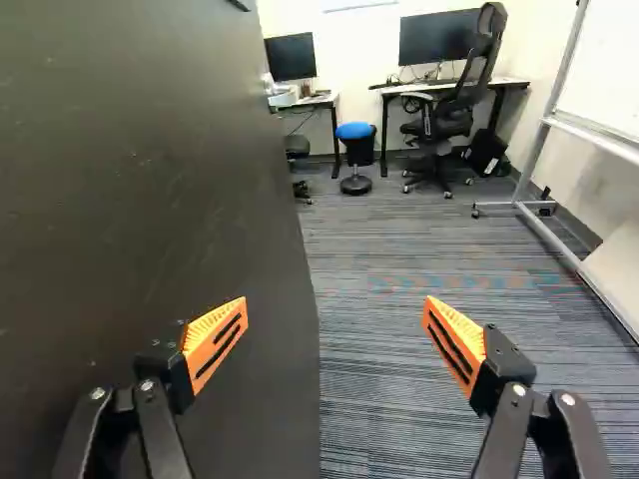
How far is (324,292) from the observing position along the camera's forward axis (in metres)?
1.343

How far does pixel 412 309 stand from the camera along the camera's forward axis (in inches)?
47.19

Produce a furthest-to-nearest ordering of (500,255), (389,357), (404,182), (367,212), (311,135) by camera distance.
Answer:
(311,135)
(404,182)
(367,212)
(500,255)
(389,357)

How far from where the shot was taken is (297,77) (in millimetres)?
2420

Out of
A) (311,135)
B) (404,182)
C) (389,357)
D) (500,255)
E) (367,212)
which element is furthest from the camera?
(311,135)

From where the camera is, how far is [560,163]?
1.616 m

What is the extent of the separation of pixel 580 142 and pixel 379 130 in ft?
5.995

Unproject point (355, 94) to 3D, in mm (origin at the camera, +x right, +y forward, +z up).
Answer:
(304, 2591, 1703)

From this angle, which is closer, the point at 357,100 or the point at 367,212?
the point at 367,212

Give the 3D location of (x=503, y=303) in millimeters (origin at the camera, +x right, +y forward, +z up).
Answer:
(877, 1169, -273)

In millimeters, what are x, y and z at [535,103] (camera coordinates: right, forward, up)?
(1679, 1871, 1182)

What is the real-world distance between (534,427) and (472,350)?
37 millimetres

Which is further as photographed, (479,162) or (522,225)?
(479,162)

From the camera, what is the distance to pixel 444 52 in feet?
6.962

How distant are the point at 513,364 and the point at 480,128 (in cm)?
321.9

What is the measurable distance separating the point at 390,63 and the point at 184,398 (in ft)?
10.079

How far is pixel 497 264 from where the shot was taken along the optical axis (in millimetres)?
1376

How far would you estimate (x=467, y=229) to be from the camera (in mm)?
1674

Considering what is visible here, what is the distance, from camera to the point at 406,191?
217.6 centimetres

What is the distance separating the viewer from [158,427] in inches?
3.43

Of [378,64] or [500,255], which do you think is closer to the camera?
[500,255]

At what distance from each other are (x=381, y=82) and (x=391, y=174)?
3.151 ft

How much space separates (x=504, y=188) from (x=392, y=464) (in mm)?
2273
